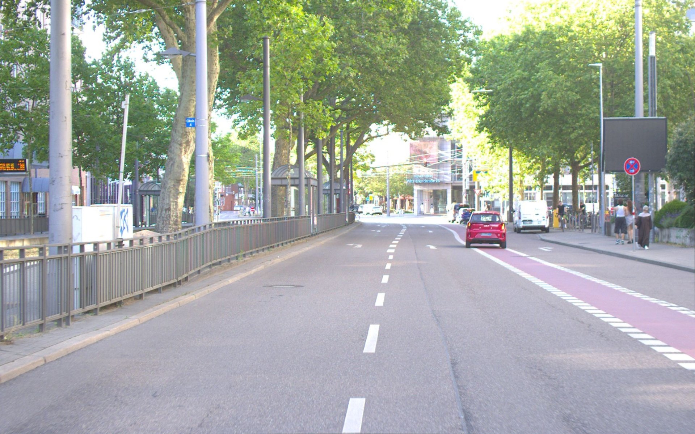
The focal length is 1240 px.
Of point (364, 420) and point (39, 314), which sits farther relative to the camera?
point (39, 314)

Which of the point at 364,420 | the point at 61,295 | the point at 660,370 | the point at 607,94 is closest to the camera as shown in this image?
the point at 364,420

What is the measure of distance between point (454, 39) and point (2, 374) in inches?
2014

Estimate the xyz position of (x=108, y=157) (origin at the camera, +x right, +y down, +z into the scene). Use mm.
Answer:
(-13651, -3146, 71455)

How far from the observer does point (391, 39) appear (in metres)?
56.1

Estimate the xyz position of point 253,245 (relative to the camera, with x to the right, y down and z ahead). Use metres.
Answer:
(-2.31, 0.83, 31.31)

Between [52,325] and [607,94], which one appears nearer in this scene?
[52,325]

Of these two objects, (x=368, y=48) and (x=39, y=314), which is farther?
(x=368, y=48)

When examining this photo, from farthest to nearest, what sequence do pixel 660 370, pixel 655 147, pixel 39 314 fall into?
1. pixel 655 147
2. pixel 39 314
3. pixel 660 370

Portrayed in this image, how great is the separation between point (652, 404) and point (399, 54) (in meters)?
48.5

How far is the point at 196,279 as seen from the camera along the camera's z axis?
23.0m

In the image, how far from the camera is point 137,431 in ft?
27.2

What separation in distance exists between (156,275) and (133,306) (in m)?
1.81

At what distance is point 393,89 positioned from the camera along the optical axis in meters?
60.9

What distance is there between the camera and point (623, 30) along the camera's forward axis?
7744 cm

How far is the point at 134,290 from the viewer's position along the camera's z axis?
59.0 feet

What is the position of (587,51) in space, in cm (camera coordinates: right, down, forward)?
(1521, -1006, 7774)

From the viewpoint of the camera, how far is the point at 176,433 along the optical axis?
829 centimetres

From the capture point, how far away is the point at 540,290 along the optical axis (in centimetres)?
2262

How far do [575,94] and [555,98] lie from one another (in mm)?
1239

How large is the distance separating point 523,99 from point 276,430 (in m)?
72.4

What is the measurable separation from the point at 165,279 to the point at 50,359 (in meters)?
8.47

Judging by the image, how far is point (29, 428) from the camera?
8.46m
